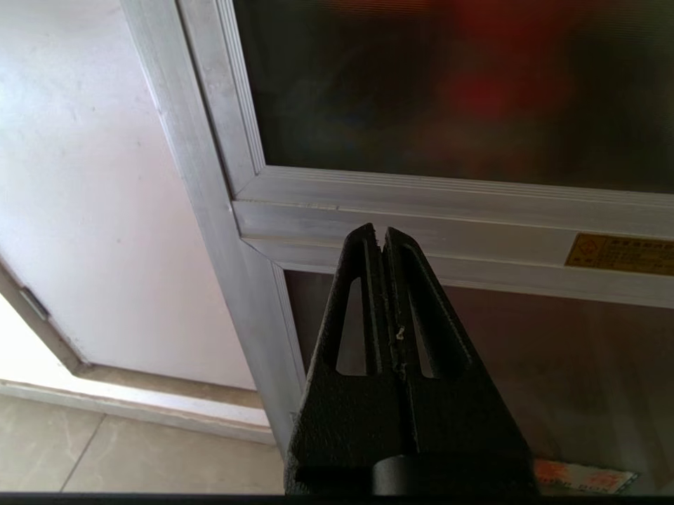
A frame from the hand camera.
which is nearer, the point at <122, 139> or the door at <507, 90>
The door at <507, 90> is closer.
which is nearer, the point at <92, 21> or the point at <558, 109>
The point at <558, 109> is closer.
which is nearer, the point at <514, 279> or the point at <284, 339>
The point at <514, 279> is closer.
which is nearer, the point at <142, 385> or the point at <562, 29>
The point at <562, 29> is closer.
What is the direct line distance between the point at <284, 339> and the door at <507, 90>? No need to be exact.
Just about 32 centimetres.
